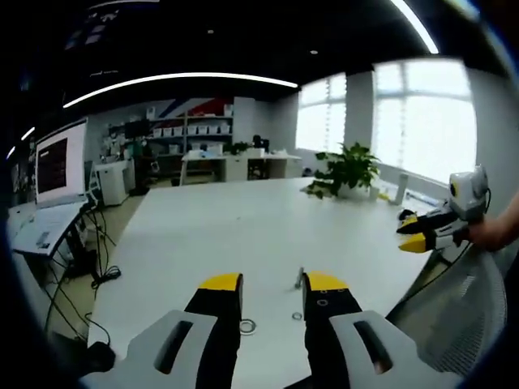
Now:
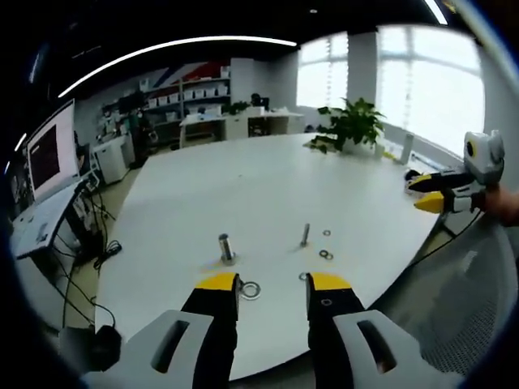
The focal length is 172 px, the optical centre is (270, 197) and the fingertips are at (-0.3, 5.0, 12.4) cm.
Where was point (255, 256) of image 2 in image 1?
[252, 295]
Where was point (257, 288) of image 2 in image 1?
[252, 324]
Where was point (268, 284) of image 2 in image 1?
[264, 321]
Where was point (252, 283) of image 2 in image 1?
[248, 320]
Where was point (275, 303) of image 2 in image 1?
[271, 338]
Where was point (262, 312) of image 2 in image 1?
[258, 345]
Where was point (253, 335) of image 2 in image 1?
[249, 365]
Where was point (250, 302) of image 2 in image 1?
[247, 336]
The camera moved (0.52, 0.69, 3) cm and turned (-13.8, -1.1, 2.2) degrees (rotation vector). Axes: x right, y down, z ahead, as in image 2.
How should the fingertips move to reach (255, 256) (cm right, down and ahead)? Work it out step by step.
Same point in image 1: (252, 295)
Lens distortion: too large to triangulate
Depth by eye ≈ 33.3 cm
Right of the camera ≈ -2.9 cm
Down from the camera ≈ 11.9 cm
Offset = (right, down, depth) - fingertips = (-2.9, 11.9, 33.3) - (-0.3, 5.0, 12.4) = (-2.6, 6.9, 20.9) cm
Would closing now pinch that exact spot? no
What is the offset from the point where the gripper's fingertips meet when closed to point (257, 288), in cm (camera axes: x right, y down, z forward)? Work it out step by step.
Same point in image 1: (252, 324)
Lens distortion: too large to triangulate
Depth by eye ≈ 27.2 cm
Right of the camera ≈ -2.2 cm
Down from the camera ≈ 15.9 cm
Offset = (right, down, depth) - fingertips = (-2.2, 15.9, 27.2) - (-0.3, 5.0, 12.4) = (-1.9, 10.9, 14.8) cm
Would closing now pinch that exact spot? no
